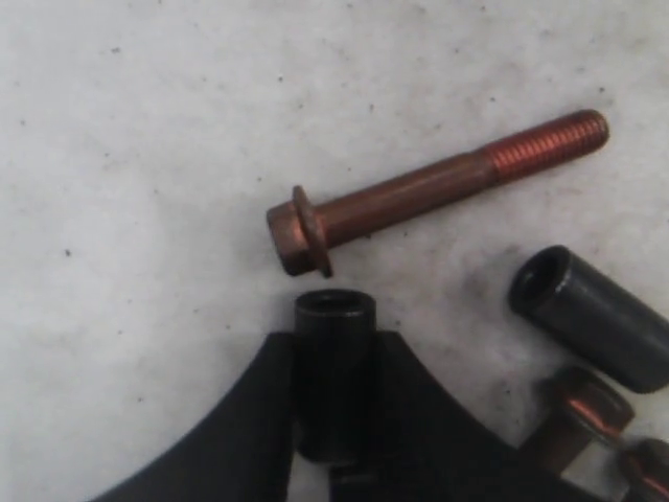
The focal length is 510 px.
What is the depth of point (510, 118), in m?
0.111
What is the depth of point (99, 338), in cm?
11.6
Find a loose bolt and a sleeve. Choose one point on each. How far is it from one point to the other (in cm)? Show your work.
Loose bolt: pixel (418, 200), depth ≈ 10.4 cm
Sleeve: pixel (332, 382), depth ≈ 10.4 cm
Offset across the image ≈ 4.1 cm
Depth offset = 10.4 − 10.4 = 0.0 cm
Total distance = √(offset across the image² + depth offset²) = √(4.1² + 0.0²) = 4.1 cm
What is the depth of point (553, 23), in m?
0.108
